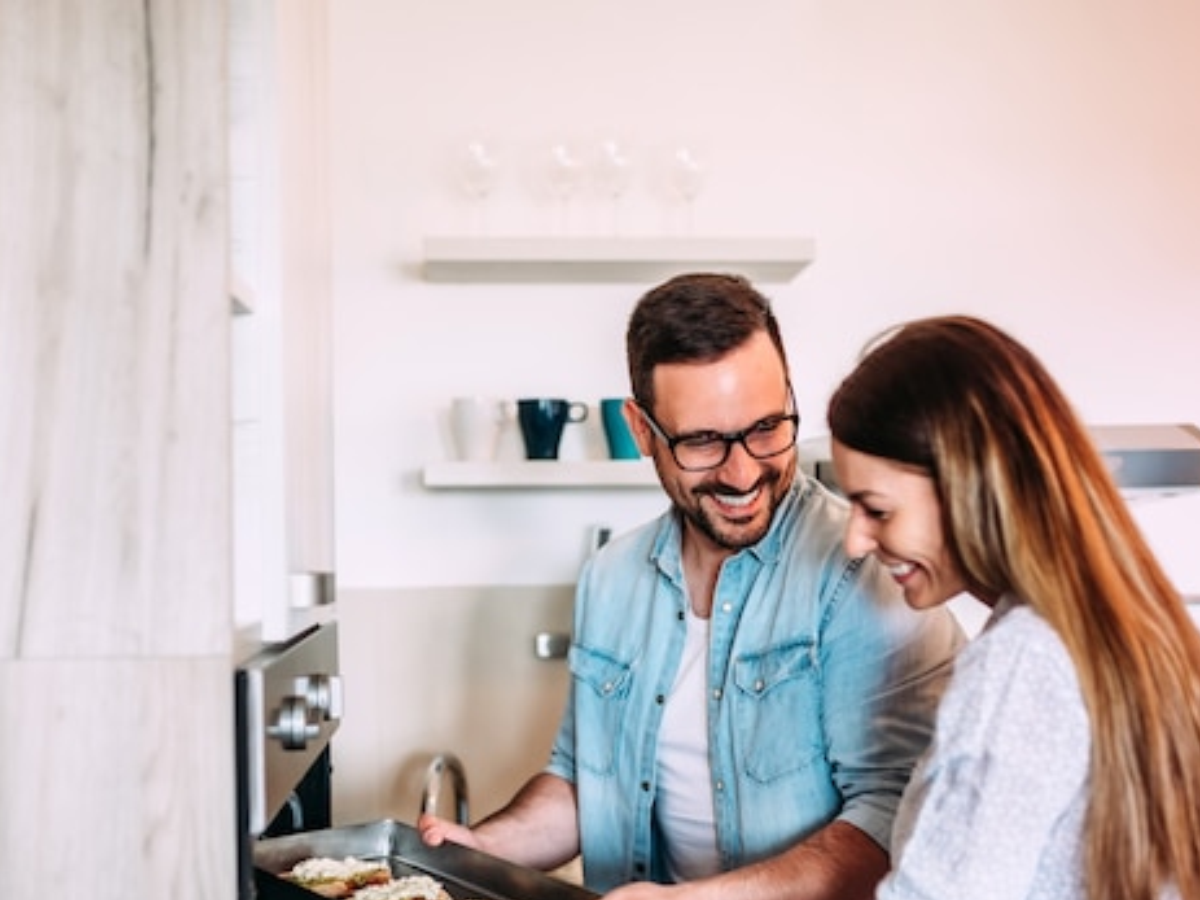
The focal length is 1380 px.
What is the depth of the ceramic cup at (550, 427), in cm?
249.6
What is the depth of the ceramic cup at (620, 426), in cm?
251.0
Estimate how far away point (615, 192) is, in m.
2.58
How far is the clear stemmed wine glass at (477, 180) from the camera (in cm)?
255.3
